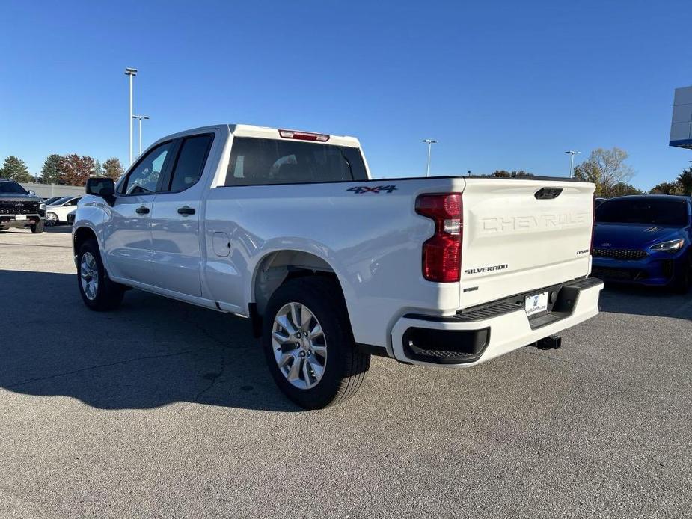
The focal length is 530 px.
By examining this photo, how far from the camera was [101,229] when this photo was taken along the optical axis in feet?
20.2

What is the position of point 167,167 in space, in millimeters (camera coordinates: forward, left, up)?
(5223, 1768, 914)

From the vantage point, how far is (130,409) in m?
3.62

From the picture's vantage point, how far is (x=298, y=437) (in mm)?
3244

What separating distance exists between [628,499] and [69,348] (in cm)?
461

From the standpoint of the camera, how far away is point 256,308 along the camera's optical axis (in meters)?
4.13

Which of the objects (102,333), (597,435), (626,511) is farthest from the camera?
(102,333)

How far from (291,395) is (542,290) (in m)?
1.89

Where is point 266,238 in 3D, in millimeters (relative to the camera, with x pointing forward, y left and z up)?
(3793, 569, 153)

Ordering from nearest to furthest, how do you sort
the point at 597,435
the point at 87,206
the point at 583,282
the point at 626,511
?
the point at 626,511, the point at 597,435, the point at 583,282, the point at 87,206

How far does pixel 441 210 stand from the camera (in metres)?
2.82

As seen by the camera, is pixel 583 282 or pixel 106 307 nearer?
pixel 583 282

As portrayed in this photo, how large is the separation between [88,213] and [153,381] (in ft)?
10.6

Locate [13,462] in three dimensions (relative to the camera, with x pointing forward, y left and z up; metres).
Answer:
(2.92, 1.84, -1.12)

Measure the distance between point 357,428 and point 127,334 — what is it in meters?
3.11

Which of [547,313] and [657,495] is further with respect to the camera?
[547,313]

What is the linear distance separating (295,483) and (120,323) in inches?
154

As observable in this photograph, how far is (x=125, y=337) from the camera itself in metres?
5.33

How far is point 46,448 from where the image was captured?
10.1 feet

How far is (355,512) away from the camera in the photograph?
2504mm

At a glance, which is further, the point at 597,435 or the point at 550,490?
the point at 597,435

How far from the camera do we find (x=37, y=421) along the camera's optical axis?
3426 mm

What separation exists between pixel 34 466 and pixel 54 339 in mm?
2613
